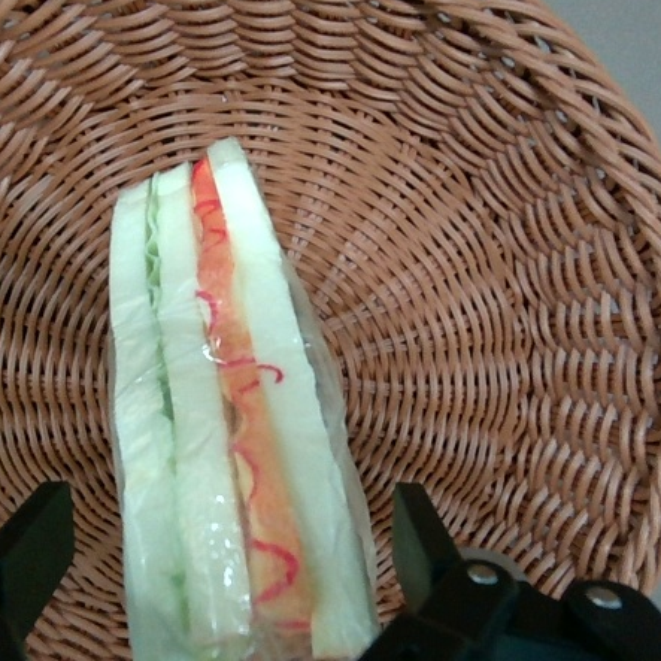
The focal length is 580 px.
If this photo were printed on thin paper and viewed from the printed side, on which side would the basket located at x=515, y=243 be: right or left?
Answer: right
Within the frame, could more equal-width items be lined up side by side to the right of the basket located at x=515, y=243 than to its left?
Answer: no
